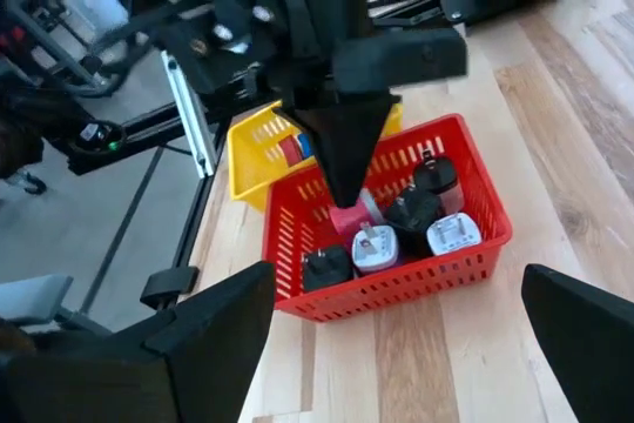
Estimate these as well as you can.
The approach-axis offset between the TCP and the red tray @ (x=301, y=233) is 18.3 cm.
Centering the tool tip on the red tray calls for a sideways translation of 6.3 cm to the left.
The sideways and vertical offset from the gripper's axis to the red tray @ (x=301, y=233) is 6.3 cm to the left and 6.5 cm down.
